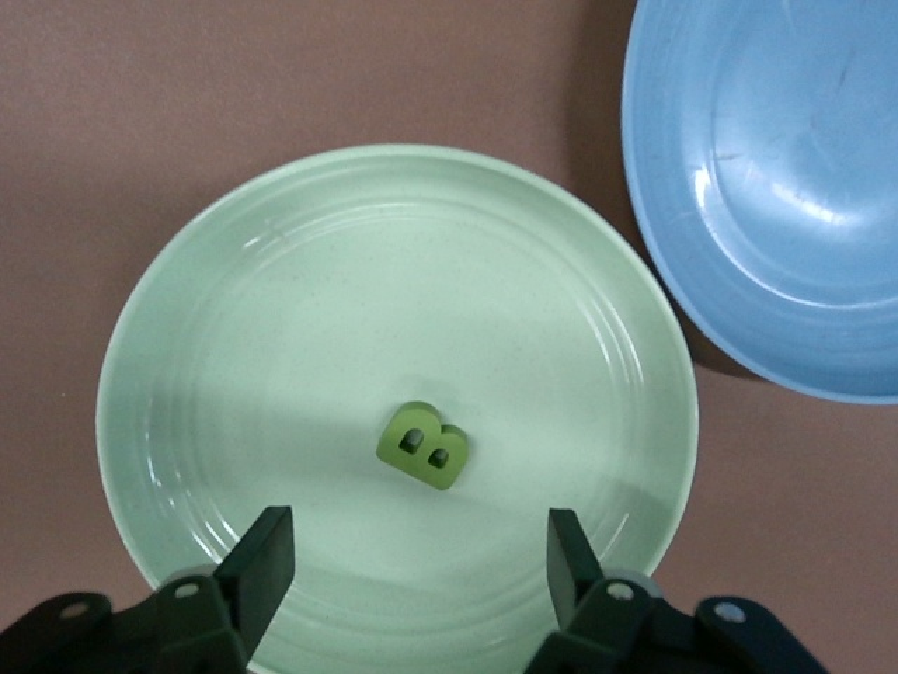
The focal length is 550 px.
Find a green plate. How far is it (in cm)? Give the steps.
Position in the image: (366, 281)
Edges: (98, 410), (696, 410)
Size in pixels = 696 - 98 = 598 px
Actual size ≈ 19.3 cm
Distance from the camera = focal length × actual size / size in pixels = 550 × 19.3 / 598 = 17.8 cm
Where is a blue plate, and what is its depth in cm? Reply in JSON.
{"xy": [762, 104], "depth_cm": 18.3}
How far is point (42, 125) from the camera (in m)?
0.178
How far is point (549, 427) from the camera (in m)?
0.204
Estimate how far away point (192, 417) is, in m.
0.193
